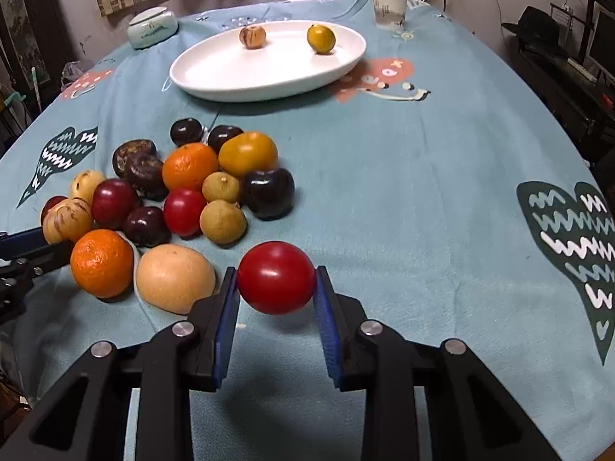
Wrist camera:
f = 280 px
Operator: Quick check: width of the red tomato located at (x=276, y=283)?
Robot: about 3.1 cm
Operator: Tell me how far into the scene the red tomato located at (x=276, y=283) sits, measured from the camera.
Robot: about 10.1 cm
